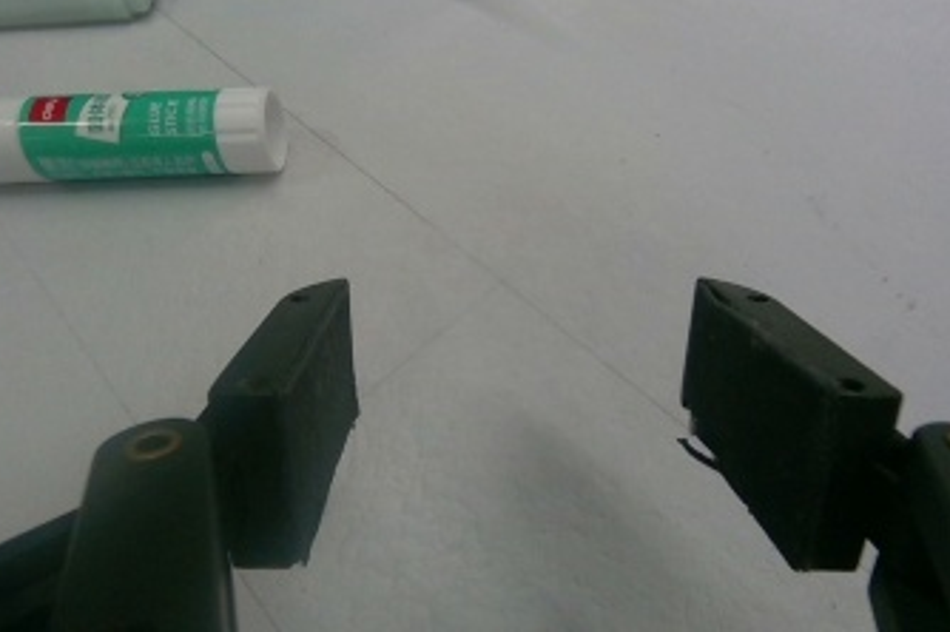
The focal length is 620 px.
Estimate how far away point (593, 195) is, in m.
0.186
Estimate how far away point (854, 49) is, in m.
0.226
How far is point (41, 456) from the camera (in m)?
0.142
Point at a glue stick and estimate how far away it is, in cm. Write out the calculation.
Position in the image: (83, 138)
Edges: (107, 96), (110, 178)
Size in the image = √((110 − 107)² + (178 − 96)²) = 82 px
True size ≈ 2.3 cm
Distance from the camera = focal length × true size / size in the image = 620 × 2.3 / 82 = 17.4 cm
